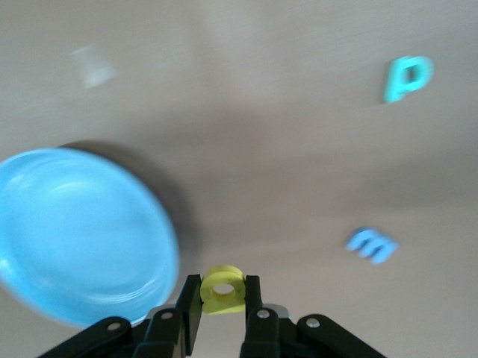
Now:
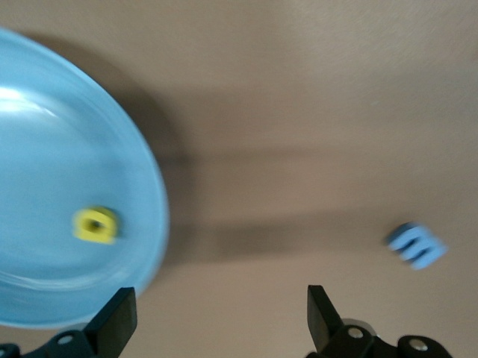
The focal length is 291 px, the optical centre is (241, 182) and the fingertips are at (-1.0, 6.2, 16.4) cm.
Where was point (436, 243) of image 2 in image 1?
[385, 242]
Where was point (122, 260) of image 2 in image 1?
[152, 276]
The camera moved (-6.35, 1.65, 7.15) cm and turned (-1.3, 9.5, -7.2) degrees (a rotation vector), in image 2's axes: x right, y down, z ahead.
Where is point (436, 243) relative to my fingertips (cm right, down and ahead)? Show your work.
Match in image 1: (385, 242)
Lens distortion: small
Without the rotation = (385, 242) rotated by (1.3, -9.5, 7.2) degrees = (321, 245)
Disparity in x = 321 - 436 = -115 px
Pixels from centre = 321 - 241 = 80 px
Depth = (focal length * move right - pixels from centre * move ahead) / disparity = (291 * (-6.35) - 80 * 7.15) / (-115) = (-1847.85 - 572) / (-115) = -2419.85 / (-115) = 21.0 cm
Right of the camera ≈ 14.3 cm
Down from the camera ≈ 4.5 cm
Offset = (right, down, depth) - fingertips = (14.3, 4.5, 21.0) - (-1.0, 6.2, 16.4) = (15.3, -1.7, 4.6) cm
Would the fingertips close on that exact spot? no
